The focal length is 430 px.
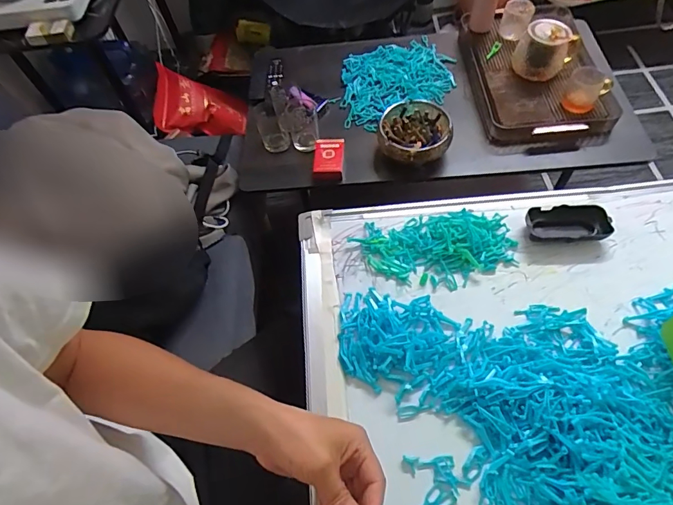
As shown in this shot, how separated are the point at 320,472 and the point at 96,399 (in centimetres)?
23.2

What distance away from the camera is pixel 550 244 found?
599mm

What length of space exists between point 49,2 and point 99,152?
1.459ft

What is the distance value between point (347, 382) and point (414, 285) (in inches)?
6.17

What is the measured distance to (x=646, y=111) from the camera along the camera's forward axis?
4.658 feet

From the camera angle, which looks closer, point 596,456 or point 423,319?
point 596,456

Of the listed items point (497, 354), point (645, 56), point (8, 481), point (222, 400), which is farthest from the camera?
point (645, 56)

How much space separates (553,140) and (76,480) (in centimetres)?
88.5

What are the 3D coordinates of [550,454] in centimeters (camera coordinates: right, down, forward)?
(22.4, 21.1, 45.4)

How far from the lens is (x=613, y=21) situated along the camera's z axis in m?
1.44

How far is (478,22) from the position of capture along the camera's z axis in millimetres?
968

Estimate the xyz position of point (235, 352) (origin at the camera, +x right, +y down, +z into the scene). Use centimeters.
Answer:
(-16.3, 16.1, 70.3)

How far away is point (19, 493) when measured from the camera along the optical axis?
284 mm

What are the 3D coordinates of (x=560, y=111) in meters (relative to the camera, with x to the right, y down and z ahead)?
(0.441, -0.277, 0.855)

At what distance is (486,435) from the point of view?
475 millimetres

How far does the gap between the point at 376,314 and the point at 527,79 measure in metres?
0.66

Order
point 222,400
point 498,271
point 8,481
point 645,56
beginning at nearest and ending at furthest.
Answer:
point 8,481
point 222,400
point 498,271
point 645,56

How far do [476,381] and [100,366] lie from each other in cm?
39.9

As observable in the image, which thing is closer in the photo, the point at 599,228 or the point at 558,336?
the point at 558,336

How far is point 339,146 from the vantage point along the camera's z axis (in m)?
0.87

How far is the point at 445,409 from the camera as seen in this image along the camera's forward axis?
499 mm

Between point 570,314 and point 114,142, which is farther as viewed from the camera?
point 114,142

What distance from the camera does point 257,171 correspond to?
892 millimetres
